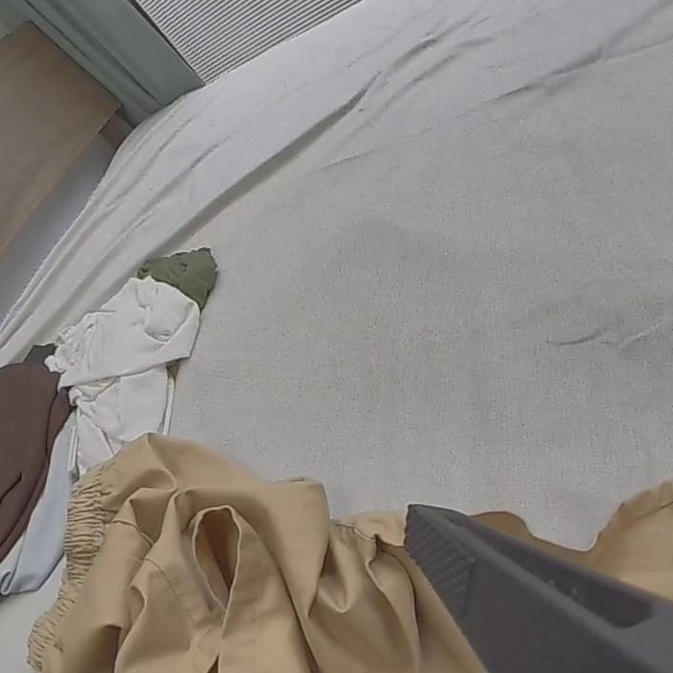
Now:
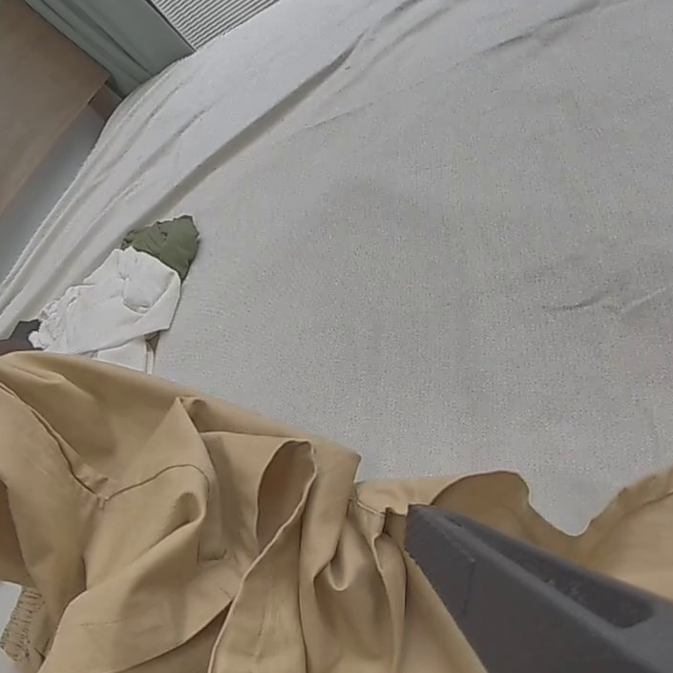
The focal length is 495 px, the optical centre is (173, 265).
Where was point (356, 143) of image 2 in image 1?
[370, 184]
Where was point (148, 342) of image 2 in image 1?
[169, 369]
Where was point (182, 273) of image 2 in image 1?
[201, 303]
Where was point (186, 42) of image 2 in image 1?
[196, 75]
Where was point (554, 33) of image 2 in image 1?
[557, 84]
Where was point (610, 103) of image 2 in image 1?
[609, 153]
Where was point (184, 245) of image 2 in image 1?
[203, 276]
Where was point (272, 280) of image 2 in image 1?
[291, 312]
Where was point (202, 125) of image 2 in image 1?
[215, 159]
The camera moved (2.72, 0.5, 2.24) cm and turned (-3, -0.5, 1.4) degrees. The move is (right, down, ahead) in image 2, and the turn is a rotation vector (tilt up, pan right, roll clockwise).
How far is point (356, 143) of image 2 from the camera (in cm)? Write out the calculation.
Match in image 1: (370, 184)
Lens distortion: too large to triangulate
Depth ≈ 47.7 cm
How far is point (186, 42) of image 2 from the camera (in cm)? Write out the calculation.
Match in image 1: (196, 75)
Lens distortion: too large to triangulate
Depth ≈ 136.1 cm
